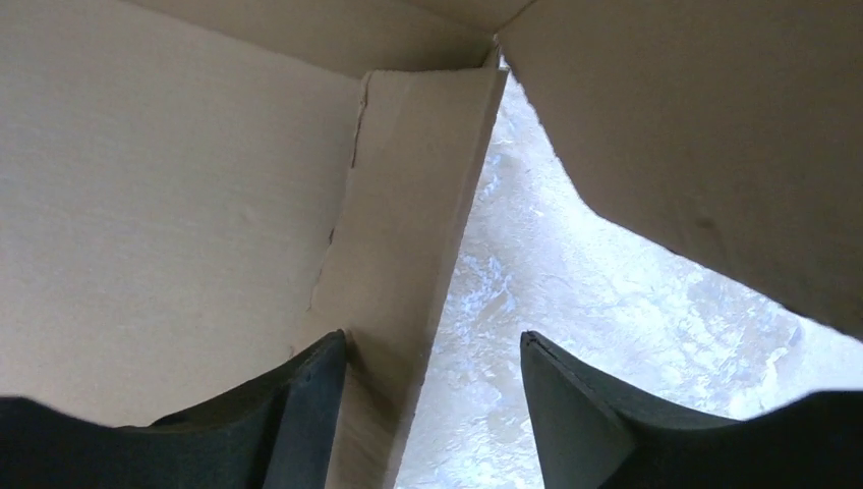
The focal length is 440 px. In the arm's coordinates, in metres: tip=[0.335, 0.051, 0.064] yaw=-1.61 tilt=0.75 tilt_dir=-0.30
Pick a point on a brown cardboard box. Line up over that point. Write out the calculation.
Brown cardboard box: pixel (195, 162)
Spot straight below the gripper: (408, 299)
Gap right in the picture ≈ -0.085 m
Gap up in the picture ≈ 0.059 m
Picture right, in the arm's axes = (cos(yaw), sin(yaw)) = (cos(-1.61), sin(-1.61)) = (-0.039, -0.999)
Picture up, in the arm's axes = (-sin(yaw), cos(yaw)) = (0.999, -0.039)
Move = gap right × picture right + gap up × picture up = -0.085 × (-0.039, -0.999) + 0.059 × (0.999, -0.039) = (0.062, 0.083) m
Goal = tip + move = (0.335, 0.051) + (0.062, 0.083) = (0.397, 0.134) m
Length of the move = √(0.062² + 0.083²) = 0.104 m
Lined up before the move (within 0.02 m)? 0.104 ≥ 0.02, so no
